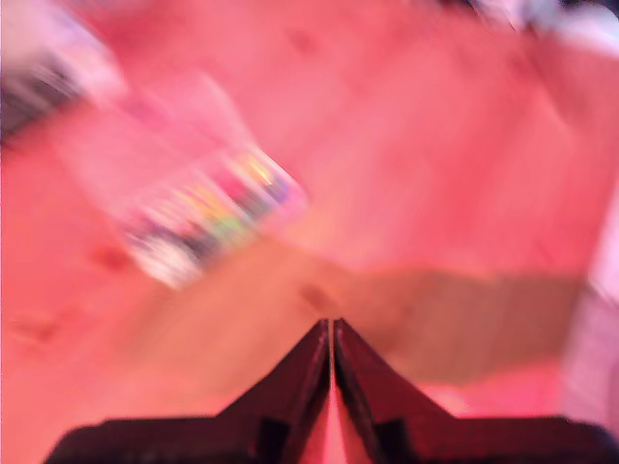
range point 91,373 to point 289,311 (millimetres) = 126
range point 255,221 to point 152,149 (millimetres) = 141
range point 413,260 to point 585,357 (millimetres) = 118
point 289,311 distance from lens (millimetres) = 289
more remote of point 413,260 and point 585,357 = point 413,260
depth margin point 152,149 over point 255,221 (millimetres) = 70
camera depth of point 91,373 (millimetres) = 267
